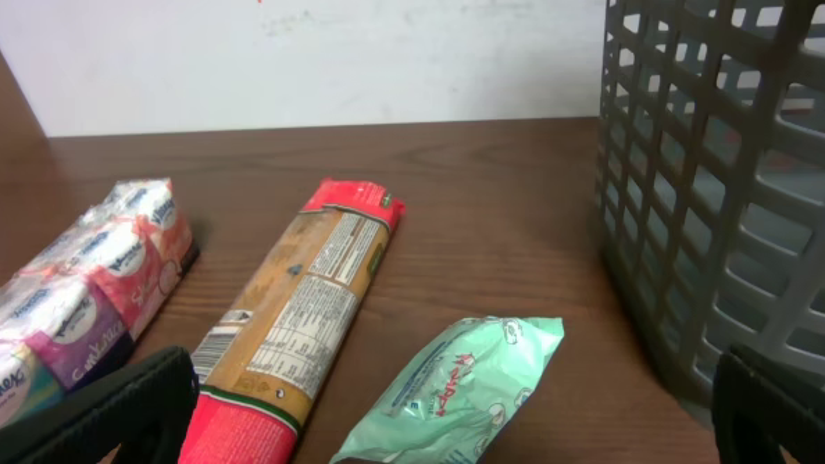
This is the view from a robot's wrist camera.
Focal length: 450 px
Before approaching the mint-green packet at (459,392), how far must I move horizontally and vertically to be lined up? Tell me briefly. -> The offset is 2.4 centimetres right and 10.4 centimetres down.
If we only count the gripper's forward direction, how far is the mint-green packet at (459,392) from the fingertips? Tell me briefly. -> Roughly 9.0 centimetres.
